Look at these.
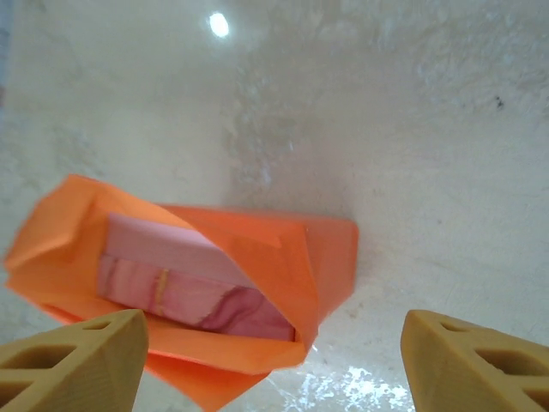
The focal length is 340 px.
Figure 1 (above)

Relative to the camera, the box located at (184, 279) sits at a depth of 20.9 centimeters.
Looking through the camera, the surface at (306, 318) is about 15.6 centimeters away.
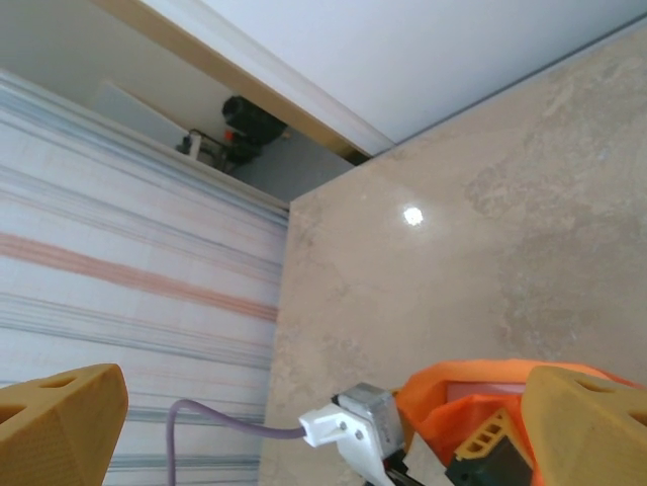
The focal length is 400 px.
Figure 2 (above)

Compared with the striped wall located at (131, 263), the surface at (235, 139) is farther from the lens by 238.1 centimeters.
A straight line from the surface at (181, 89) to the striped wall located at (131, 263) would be 240.5 centimeters long.
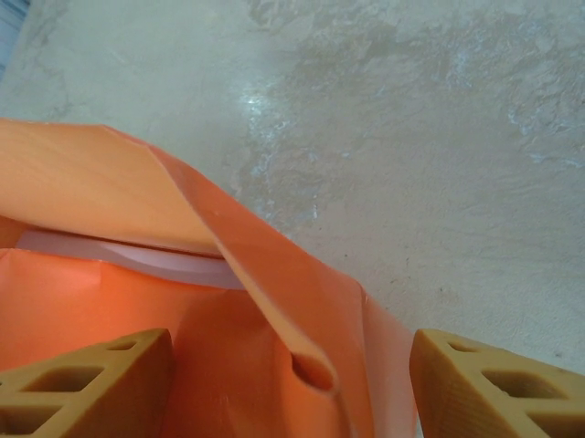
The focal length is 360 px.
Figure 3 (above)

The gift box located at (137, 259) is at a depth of 11.3 centimeters.
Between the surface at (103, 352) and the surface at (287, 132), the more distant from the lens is the surface at (287, 132).
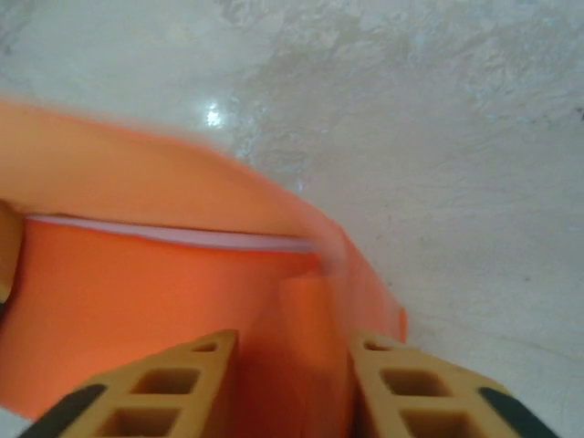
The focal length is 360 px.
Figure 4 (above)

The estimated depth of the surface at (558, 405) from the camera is 18.2 centimeters.
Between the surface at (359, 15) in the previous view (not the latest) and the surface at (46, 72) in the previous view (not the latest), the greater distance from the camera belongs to the surface at (46, 72) in the previous view (not the latest).
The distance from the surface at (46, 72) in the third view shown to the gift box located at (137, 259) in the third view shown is 52.6 centimeters.
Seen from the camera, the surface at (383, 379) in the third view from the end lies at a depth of 60.0 centimeters.
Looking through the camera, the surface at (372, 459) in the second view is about 27.6 centimeters away.
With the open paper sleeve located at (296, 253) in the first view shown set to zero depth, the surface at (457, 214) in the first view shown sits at 11.3 centimeters.
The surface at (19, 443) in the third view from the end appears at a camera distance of 6.5 centimeters.
